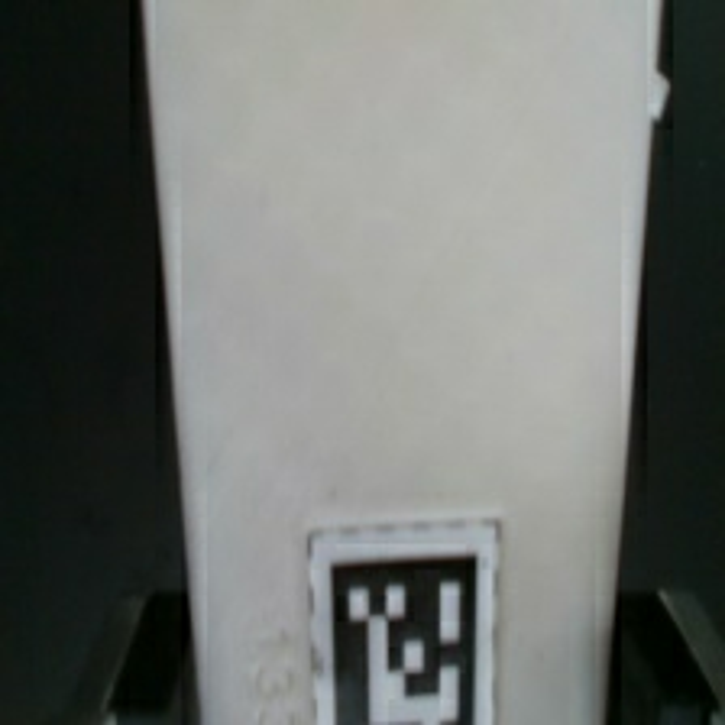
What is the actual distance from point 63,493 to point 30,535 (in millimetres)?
20

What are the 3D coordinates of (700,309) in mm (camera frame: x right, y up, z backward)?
(162, 13, -249)

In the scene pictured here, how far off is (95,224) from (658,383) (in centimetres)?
26.3

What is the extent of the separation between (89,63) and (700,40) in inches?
10.24

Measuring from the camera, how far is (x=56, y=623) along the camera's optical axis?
245 millimetres

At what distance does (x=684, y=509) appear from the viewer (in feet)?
0.88

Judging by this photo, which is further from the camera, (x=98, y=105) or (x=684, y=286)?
(x=684, y=286)

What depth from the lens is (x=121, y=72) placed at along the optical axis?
20.6cm

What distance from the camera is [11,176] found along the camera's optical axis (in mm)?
208

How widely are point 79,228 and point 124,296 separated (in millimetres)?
23

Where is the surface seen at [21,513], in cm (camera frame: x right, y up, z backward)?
(-15.8, -4.0, -23.3)

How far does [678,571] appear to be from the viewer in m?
0.27

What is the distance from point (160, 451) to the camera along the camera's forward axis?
23.5cm

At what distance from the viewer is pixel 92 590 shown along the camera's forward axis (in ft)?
0.80

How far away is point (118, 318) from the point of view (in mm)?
223

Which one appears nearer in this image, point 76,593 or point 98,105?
point 98,105

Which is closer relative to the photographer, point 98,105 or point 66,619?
point 98,105

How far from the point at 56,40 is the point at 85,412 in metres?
0.09

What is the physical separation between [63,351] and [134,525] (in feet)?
0.18

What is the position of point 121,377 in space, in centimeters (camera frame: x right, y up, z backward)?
(-10.9, -0.5, -22.7)

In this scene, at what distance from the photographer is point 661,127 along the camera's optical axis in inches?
9.09
